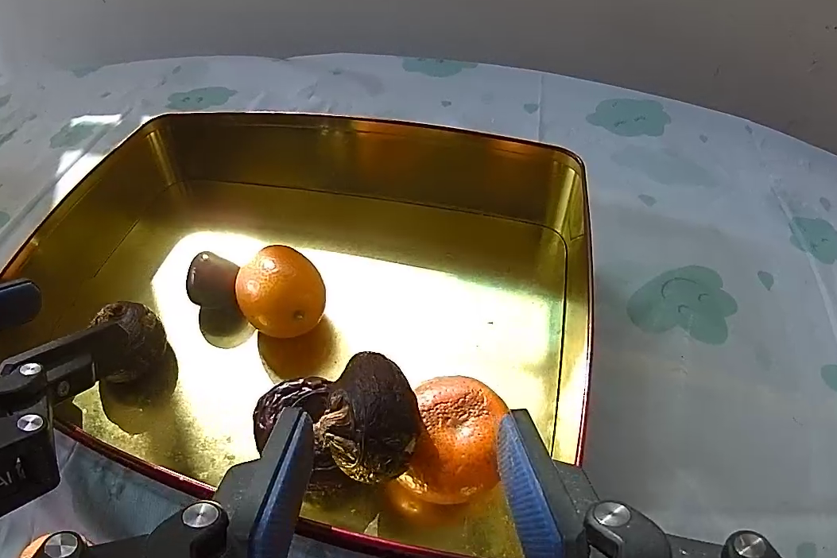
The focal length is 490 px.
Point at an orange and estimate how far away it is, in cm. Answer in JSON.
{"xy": [459, 440], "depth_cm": 13.7}
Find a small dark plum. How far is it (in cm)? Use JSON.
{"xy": [208, 277], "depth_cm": 20.0}
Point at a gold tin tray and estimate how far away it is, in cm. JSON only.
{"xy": [374, 153], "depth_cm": 23.6}
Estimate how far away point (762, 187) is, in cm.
27.1
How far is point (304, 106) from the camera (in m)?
0.339
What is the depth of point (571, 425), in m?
0.129
